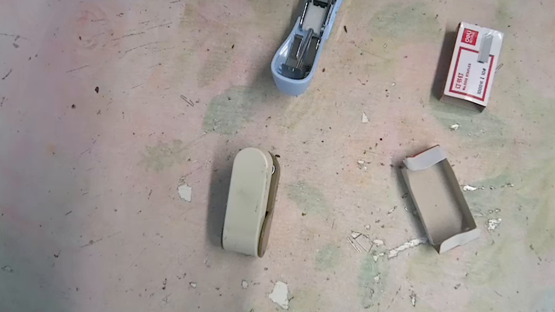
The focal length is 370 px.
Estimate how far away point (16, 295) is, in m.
0.260
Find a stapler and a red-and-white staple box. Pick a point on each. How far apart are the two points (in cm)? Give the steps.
Stapler: at (304, 51), depth ≈ 25.4 cm
Red-and-white staple box: at (470, 68), depth ≈ 25.1 cm
Difference in the image plane ≈ 11.5 cm
Depth difference = 25.4 - 25.1 = 0.3 cm
Distance = √(difference in the image plane² + depth difference²) = √(11.5² + 0.3²) = 11.5 cm
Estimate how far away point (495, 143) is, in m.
0.257
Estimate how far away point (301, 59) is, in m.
0.254
